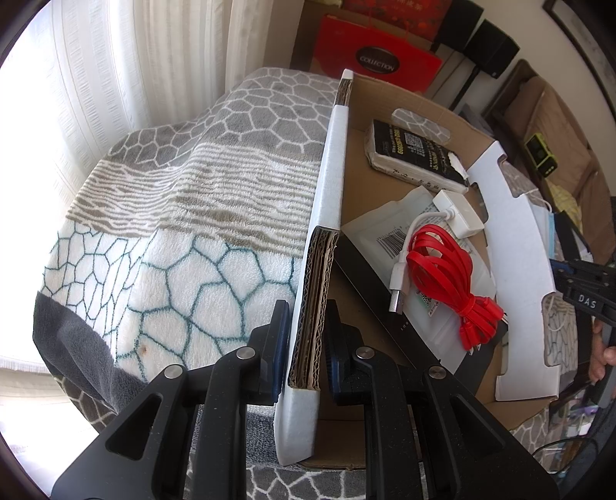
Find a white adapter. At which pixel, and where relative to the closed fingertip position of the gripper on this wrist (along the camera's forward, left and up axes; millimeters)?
(460, 214), offset (18, -114, 61)

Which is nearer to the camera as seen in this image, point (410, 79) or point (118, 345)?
point (118, 345)

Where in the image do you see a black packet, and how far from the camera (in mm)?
(416, 153), 180 mm

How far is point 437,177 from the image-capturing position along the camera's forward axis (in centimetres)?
18.0

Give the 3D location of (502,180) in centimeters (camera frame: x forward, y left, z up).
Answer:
(16.6, -19.1, 6.8)

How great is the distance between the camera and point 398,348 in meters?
0.123

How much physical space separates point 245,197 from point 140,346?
121 mm

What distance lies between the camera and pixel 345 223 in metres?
0.159

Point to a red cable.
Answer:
(442,265)

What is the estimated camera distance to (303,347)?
2.90 inches

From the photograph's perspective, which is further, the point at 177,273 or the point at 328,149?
the point at 177,273

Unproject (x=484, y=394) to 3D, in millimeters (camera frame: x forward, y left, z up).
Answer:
(117, -135, -111)

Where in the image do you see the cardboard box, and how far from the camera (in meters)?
[327,184], 0.093 meters

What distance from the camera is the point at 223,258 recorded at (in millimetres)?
138

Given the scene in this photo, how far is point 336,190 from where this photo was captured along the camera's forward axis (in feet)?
0.301

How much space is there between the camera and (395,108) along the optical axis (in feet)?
0.612

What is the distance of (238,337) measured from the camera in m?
0.120

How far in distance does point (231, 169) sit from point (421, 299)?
162 millimetres

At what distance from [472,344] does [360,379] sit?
0.323ft

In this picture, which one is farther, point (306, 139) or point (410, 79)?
point (410, 79)

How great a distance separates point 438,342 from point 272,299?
0.106 metres
